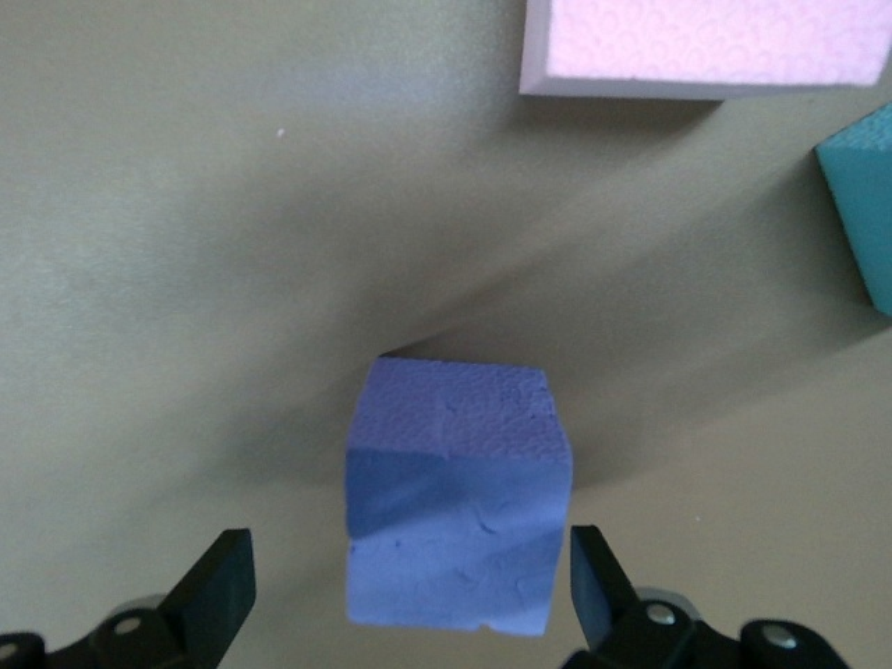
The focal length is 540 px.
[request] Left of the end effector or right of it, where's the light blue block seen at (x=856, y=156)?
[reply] Right!
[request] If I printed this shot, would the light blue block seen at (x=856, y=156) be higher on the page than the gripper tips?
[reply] Yes.
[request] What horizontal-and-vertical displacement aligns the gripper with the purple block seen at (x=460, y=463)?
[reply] Correction is 1cm right and 3cm up.
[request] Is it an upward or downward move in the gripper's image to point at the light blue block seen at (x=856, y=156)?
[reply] Up, in the camera frame.
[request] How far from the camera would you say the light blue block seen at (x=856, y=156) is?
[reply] I'd estimate 14cm.
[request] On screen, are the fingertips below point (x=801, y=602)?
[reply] No.
